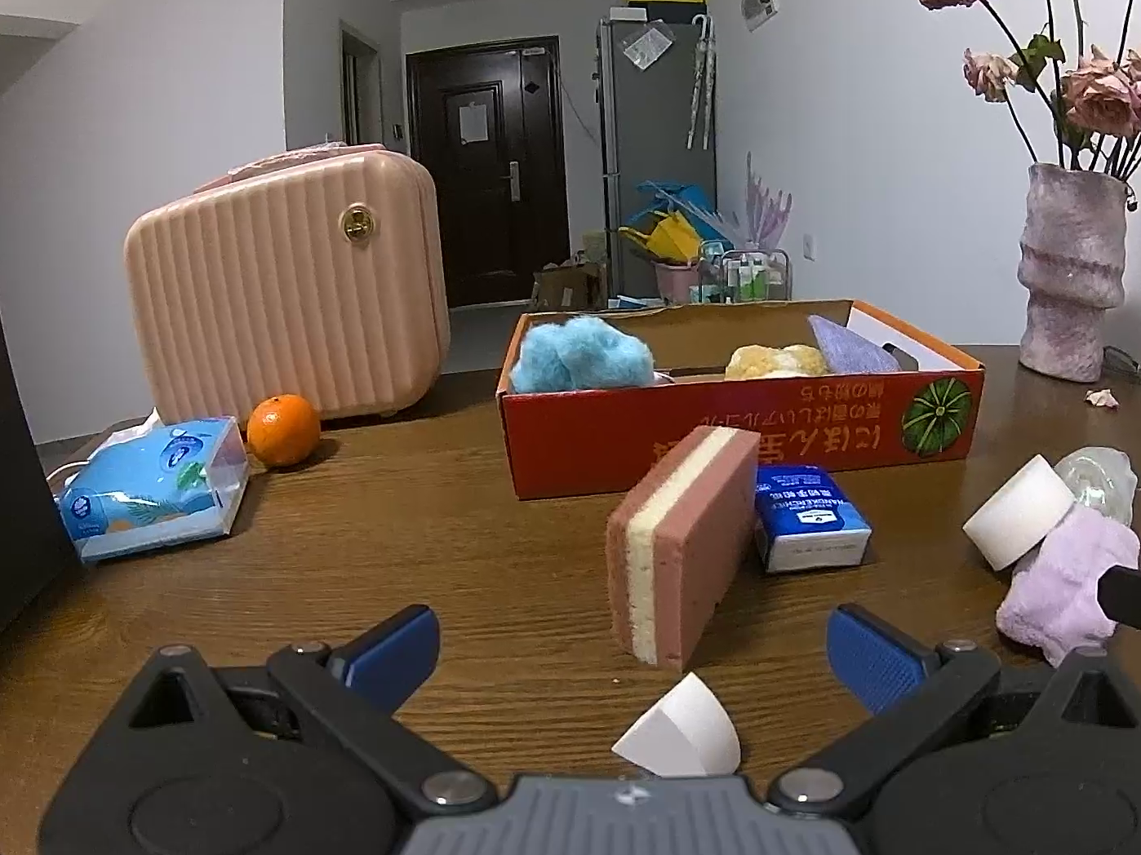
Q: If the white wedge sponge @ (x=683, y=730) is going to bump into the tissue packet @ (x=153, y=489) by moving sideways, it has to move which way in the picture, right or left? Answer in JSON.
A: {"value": "left"}
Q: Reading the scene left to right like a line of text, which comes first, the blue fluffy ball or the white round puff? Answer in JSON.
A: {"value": "the blue fluffy ball"}
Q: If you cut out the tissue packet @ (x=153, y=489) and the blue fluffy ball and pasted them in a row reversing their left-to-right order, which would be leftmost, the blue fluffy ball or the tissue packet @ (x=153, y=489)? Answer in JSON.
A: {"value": "the blue fluffy ball"}
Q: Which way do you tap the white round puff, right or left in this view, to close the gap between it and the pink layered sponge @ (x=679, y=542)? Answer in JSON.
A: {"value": "left"}
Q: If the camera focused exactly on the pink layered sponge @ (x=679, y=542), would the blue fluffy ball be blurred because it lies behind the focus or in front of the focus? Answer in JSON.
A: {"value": "behind the focus"}
